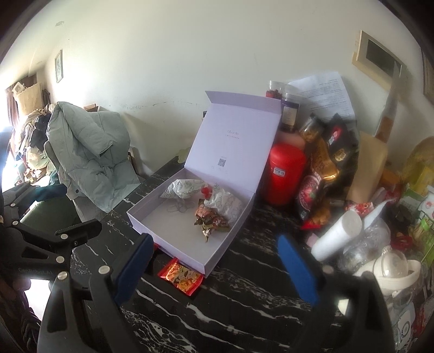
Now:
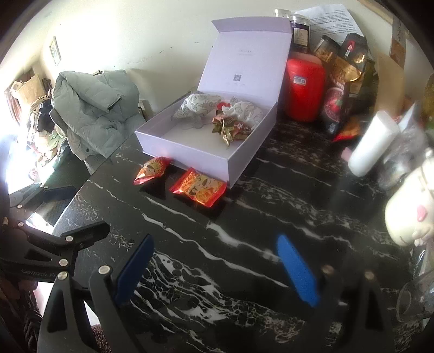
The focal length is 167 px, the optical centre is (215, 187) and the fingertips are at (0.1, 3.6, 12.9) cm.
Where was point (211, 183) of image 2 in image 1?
[191, 274]
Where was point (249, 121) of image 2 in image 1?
[227, 215]
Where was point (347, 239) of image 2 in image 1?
[296, 317]
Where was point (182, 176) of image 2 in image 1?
[168, 264]
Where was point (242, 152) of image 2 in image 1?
[217, 253]
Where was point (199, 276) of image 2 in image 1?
[181, 339]
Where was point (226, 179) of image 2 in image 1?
[203, 273]
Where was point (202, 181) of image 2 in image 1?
[184, 272]
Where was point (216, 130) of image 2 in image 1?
[197, 223]
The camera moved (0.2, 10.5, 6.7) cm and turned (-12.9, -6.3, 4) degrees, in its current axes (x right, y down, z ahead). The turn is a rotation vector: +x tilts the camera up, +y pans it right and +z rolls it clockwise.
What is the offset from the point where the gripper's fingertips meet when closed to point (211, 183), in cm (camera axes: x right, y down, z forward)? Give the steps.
In image 1: (191, 274)
Lens distortion: too large to triangulate
Depth ≈ 24.7 cm
Right of the camera = (x - centre x) · depth / focal length = (211 - 215) · 24.7 / 167 = -0.6 cm
Down from the camera = (y - centre y) · depth / focal length = (183 - 187) · 24.7 / 167 = -0.6 cm
Offset = (right, down, depth) - fingertips = (-0.6, -0.6, 24.7) - (0.1, 3.6, 12.9) = (-0.7, -4.2, 11.8) cm
Between the fingers? no
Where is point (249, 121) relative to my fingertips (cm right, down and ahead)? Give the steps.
In image 1: (227, 215)
Lens distortion: too large to triangulate
Depth ≈ 30.5 cm
Right of the camera ≈ 6.6 cm
Down from the camera ≈ -13.0 cm
Offset = (right, down, depth) - fingertips = (6.6, -13.0, 30.5) - (0.1, 3.6, 12.9) = (6.5, -16.6, 17.6) cm
Between the fingers? no
